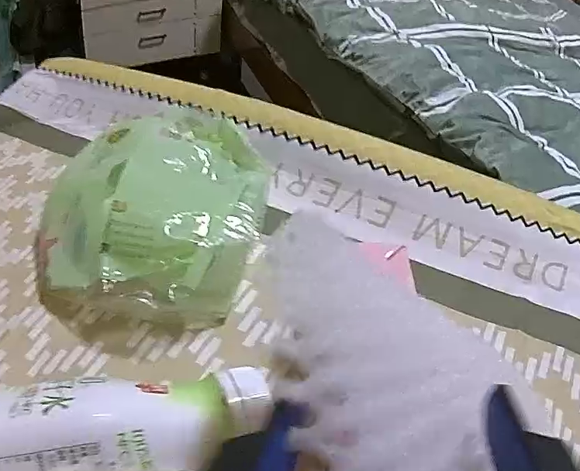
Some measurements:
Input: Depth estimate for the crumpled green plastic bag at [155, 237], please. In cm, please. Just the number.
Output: 22.6
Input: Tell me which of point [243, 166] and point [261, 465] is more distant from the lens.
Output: point [243, 166]
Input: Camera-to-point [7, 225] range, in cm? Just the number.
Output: 28.0
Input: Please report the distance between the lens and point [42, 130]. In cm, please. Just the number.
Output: 35.7
